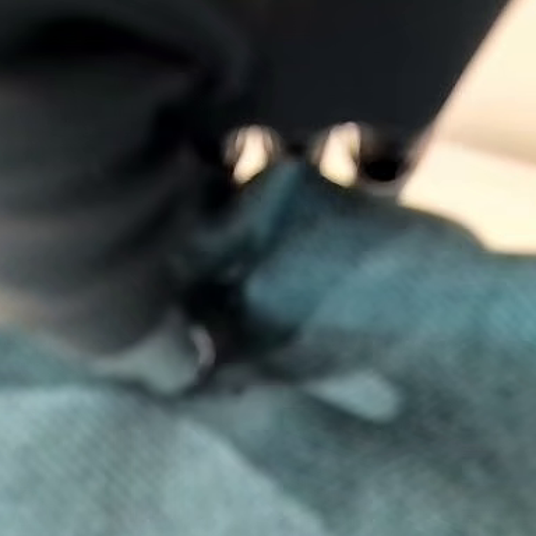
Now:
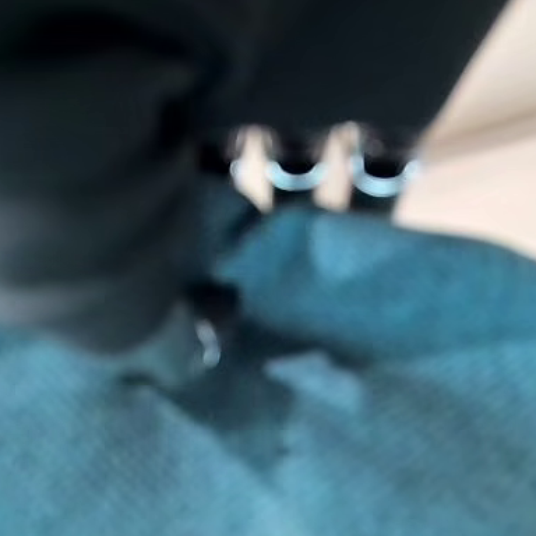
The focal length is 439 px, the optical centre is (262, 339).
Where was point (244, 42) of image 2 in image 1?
on the gripper
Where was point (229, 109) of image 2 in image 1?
on the gripper
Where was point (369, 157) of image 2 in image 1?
on the gripper
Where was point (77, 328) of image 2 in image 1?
on the gripper
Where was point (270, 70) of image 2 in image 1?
on the gripper
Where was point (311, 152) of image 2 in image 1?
on the gripper
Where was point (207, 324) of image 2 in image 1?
on the gripper
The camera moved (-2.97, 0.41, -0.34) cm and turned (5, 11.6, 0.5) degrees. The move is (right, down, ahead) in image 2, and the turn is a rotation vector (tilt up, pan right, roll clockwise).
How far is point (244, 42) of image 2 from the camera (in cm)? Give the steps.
In image 1: it moves with the camera, so can't triangulate
Estimated depth ≈ 5.1 cm
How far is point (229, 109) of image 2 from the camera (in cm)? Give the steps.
In image 1: it moves with the camera, so can't triangulate
Estimated depth ≈ 6.3 cm
